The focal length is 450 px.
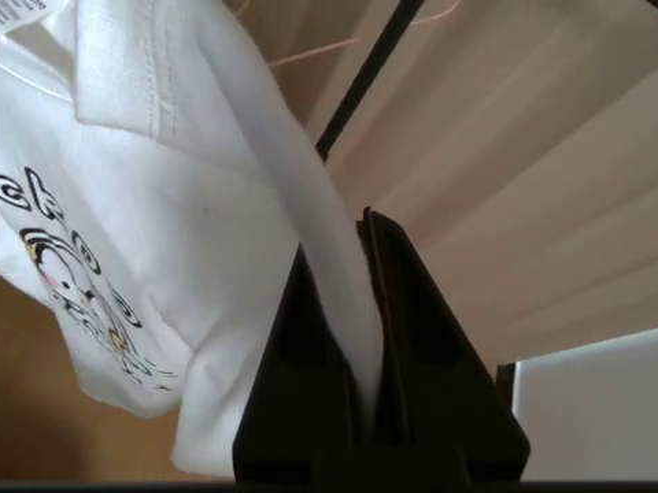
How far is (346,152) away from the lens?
100.6cm

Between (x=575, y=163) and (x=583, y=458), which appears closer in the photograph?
(x=575, y=163)

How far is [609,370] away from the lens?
4.277 ft

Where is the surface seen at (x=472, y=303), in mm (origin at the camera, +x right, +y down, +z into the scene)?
(448, 179, 1406)

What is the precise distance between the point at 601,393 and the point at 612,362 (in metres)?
0.098

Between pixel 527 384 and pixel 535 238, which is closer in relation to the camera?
pixel 535 238

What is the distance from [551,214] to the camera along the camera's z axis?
3.212 ft

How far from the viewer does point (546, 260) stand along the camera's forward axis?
1116 mm

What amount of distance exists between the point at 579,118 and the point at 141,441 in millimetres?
1212

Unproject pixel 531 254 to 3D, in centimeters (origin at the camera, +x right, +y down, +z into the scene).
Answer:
(50.2, 1.9, 111.2)

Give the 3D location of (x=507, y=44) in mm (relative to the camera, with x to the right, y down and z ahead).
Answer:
(279, -317, 696)

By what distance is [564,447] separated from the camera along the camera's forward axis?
1.341m

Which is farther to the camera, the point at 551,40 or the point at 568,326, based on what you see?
the point at 568,326

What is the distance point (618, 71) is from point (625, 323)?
83.6cm

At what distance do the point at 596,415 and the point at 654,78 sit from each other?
3.287ft

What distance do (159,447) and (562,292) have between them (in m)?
1.140

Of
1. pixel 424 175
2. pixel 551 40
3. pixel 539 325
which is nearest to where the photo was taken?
pixel 551 40

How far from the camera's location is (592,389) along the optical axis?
1.327m

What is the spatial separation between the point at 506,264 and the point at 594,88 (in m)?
0.559

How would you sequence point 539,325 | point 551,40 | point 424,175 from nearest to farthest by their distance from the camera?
point 551,40 < point 424,175 < point 539,325

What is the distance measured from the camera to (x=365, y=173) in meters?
1.046

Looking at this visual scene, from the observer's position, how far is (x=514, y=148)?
2.824 ft

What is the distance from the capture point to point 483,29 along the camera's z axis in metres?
0.689
